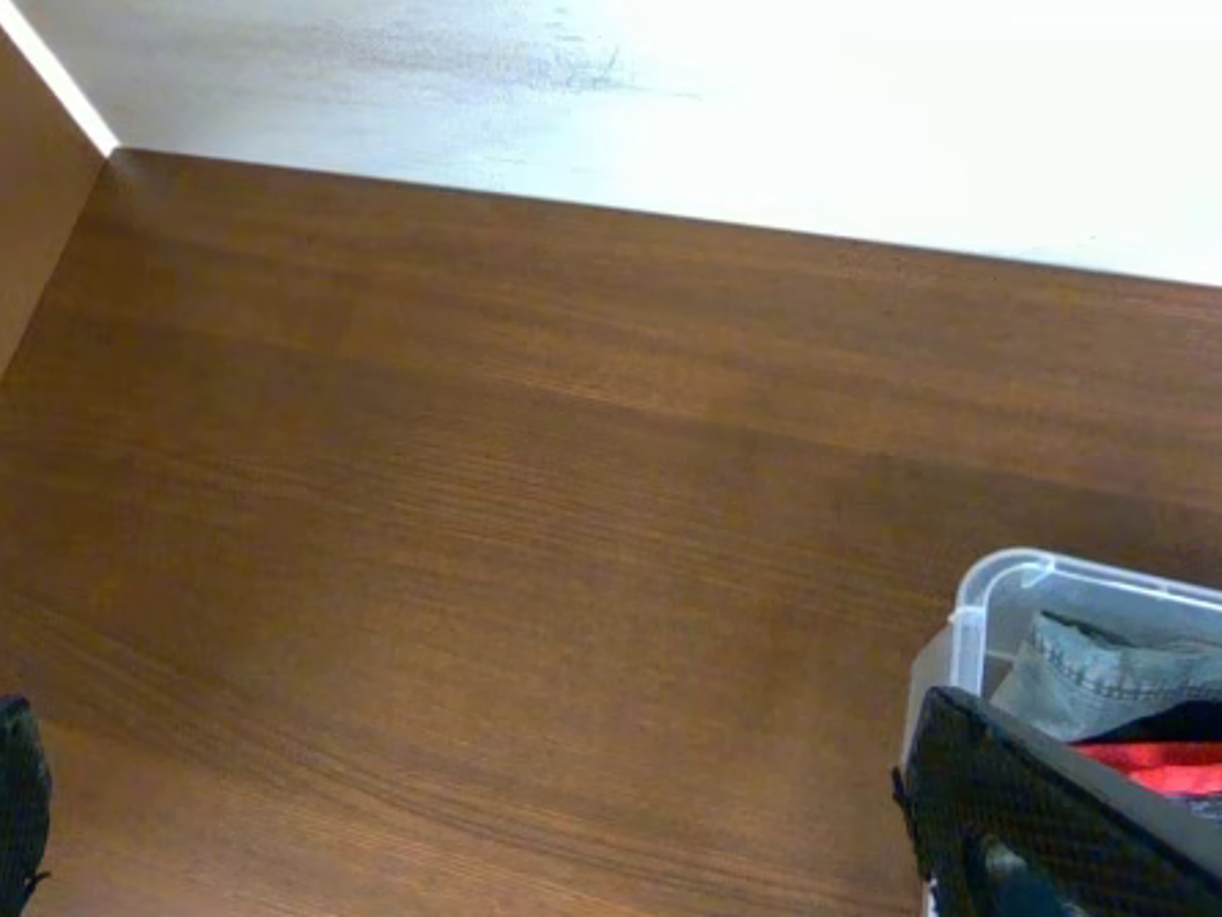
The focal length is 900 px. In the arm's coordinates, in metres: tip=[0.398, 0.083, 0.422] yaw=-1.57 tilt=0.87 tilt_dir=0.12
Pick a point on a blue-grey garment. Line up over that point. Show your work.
Blue-grey garment: pixel (1091, 682)
Where the gripper would land: (594, 798)
Gap right in the image ≈ 0.221 m
Gap up in the image ≈ 0.046 m
Image right, in the arm's axes = (cos(yaw), sin(yaw)) = (cos(-1.57), sin(-1.57)) = (0.001, -1.000)
Image up, in the arm's axes = (-sin(yaw), cos(yaw)) = (1.000, 0.001)
Move = gap right × image right + gap up × image up = 0.221 × (0.001, -1.000) + 0.046 × (1.000, 0.001) = (0.046, -0.221) m
Target = tip + move = (0.398, 0.083) + (0.046, -0.221) = (0.444, -0.138) m
Length of the move = √(0.046² + (-0.221)²) = 0.226 m
Already lined up (within 0.02 m)? 0.226 ≥ 0.02, so no
